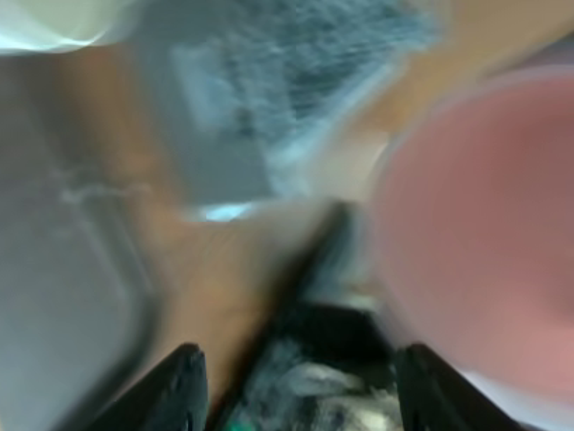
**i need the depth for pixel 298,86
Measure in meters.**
0.482 m

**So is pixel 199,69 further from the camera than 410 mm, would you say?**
no

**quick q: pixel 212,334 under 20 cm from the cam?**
no

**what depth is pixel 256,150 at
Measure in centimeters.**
29.8 cm

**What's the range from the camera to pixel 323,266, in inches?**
21.3 in

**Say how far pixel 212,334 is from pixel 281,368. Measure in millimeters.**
94 mm

